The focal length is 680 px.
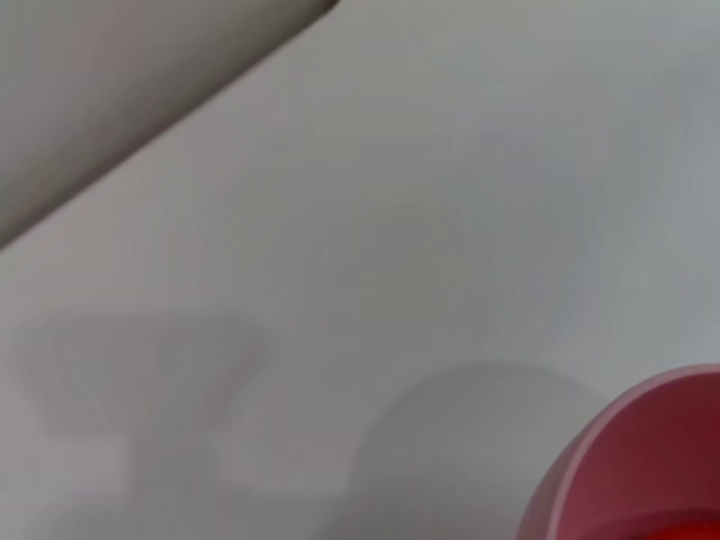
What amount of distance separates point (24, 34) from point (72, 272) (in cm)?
10.3

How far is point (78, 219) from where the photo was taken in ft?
1.074

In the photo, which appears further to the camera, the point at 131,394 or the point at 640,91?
the point at 640,91

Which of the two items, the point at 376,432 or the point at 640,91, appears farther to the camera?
the point at 640,91

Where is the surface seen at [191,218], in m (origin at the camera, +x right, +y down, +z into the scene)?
(-0.078, -0.026, 0.332)

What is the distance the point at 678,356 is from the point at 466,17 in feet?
0.743

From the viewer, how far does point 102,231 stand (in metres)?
0.325

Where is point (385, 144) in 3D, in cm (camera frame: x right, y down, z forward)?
(1.7, -6.8, 36.3)

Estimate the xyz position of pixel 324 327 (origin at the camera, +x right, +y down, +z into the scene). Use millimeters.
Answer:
(-13, 25, 312)

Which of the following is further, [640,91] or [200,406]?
[640,91]

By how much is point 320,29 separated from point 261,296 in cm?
17.2

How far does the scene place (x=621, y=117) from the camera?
1.263ft

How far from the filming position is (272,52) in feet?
1.398

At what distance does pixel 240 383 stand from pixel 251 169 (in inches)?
4.44

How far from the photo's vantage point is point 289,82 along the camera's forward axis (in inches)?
14.82

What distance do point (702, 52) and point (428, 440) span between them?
0.296 metres

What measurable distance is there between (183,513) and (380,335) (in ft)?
0.364

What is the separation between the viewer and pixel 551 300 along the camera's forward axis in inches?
12.95

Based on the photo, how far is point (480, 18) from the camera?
1.350 feet

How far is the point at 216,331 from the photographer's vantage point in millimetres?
307

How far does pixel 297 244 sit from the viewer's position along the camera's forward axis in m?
0.330
